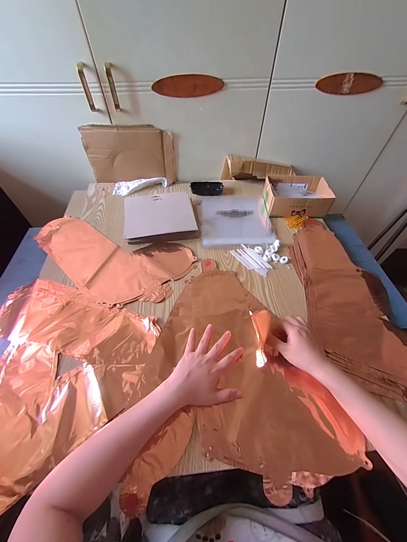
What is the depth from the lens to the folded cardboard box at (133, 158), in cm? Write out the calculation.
Edge pixels: (85, 153), (174, 154)
Physical size across the view ≈ 29.2 cm
Size in pixels = √((174 − 85)² + (154 − 153)²) = 89 px
Focal length ≈ 220 px
Distance from the camera = focal length × physical size / size in pixels = 220 × 29.2 / 89 = 72.2 cm
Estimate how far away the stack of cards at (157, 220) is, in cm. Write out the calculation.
Edge pixels: (124, 220), (194, 214)
Physical size across the view ≈ 20.6 cm
Size in pixels = √((194 − 124)² + (220 − 214)²) = 70 px
Distance from the camera = focal length × physical size / size in pixels = 220 × 20.6 / 70 = 64.7 cm
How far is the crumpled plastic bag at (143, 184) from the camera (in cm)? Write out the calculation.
Edge pixels: (112, 190), (168, 182)
Physical size across the view ≈ 19.4 cm
Size in pixels = √((168 − 112)² + (190 − 182)²) = 57 px
Distance from the camera = focal length × physical size / size in pixels = 220 × 19.4 / 57 = 74.9 cm
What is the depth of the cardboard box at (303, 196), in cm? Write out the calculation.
Edge pixels: (262, 196), (335, 197)
Physical size across the view ≈ 23.4 cm
Size in pixels = √((335 − 262)² + (197 − 196)²) = 73 px
Distance from the camera = focal length × physical size / size in pixels = 220 × 23.4 / 73 = 70.5 cm
